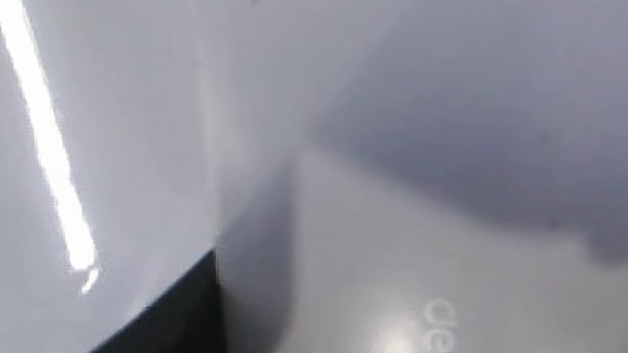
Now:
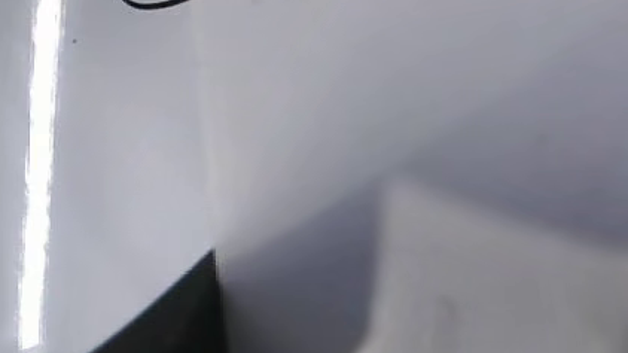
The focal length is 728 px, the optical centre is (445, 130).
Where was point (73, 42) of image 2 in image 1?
out of view
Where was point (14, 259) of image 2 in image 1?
out of view
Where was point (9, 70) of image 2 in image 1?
out of view
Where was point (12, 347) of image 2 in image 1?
out of view
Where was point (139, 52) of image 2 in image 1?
out of view
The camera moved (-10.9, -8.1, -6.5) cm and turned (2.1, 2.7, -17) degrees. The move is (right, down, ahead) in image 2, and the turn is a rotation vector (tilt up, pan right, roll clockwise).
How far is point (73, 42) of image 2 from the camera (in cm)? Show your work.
Match in image 1: out of view, so can't triangulate
Estimated depth ≈ 21.6 cm
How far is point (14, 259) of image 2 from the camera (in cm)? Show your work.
Match in image 1: out of view, so can't triangulate
Estimated depth ≈ 24.9 cm
